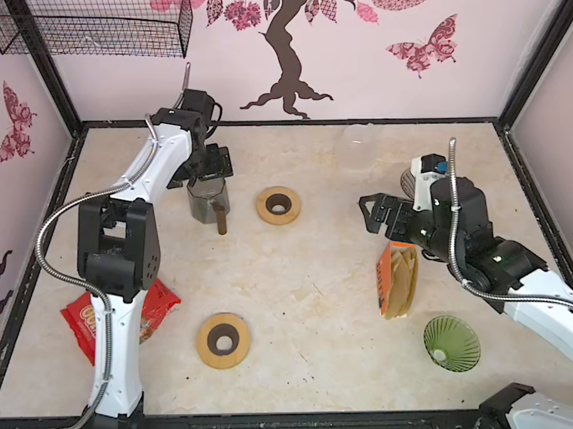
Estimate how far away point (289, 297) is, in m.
0.922
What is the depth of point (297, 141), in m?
1.198
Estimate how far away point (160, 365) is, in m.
0.842
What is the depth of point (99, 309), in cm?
60.2
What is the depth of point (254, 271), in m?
0.957
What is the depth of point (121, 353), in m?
0.616
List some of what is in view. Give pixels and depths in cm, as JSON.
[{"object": "translucent plastic cup", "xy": [358, 145], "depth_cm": 115.3}]
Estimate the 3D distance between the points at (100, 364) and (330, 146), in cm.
75.6
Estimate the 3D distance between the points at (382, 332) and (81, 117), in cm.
94.0
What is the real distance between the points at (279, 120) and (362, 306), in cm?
55.4
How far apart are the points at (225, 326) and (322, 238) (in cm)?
28.6
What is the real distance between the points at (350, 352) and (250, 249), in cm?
28.9
